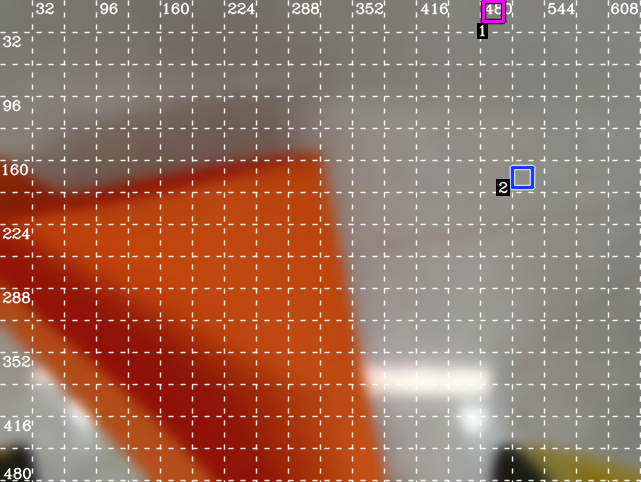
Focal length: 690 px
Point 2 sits 16 cm from the camera.
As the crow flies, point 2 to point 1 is 4 cm.
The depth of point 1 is 15 cm.
